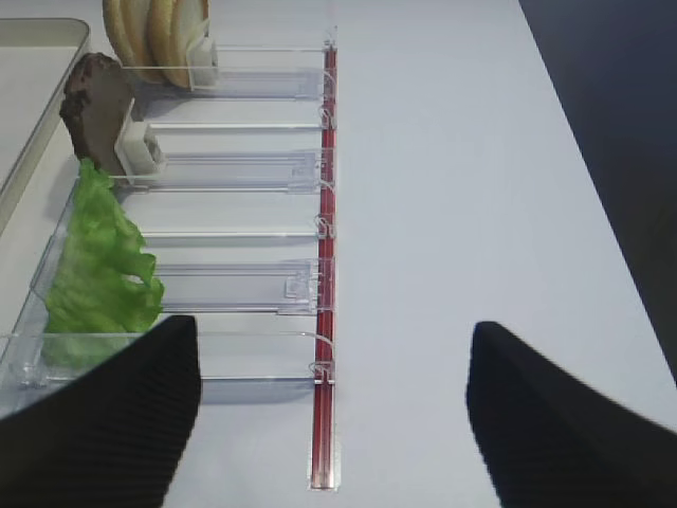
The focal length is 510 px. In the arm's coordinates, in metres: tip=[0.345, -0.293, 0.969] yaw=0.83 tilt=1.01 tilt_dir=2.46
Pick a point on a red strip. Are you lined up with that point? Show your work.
Red strip: at (326, 319)
Spot straight below the gripper: (367, 490)
Offset right in the image ≈ -0.023 m
Offset up in the image ≈ 0.098 m
Image right, in the arm's axes = (cos(yaw), sin(yaw)) = (cos(0.83), sin(0.83)) = (0.675, 0.738)
Image up, in the arm's axes = (-sin(yaw), cos(yaw)) = (-0.738, 0.675)
Move = offset right · image right + offset up · image up = -0.023 · (0.675, 0.738) + 0.098 · (-0.738, 0.675) = (-0.088, 0.049) m
Goal = tip + move = (0.345, -0.293) + (-0.088, 0.049) = (0.257, -0.244) m
Distance to move = √((-0.088)² + 0.049²) = 0.101 m
Lined up (within 0.02 m)? 0.101 ≥ 0.02, so no
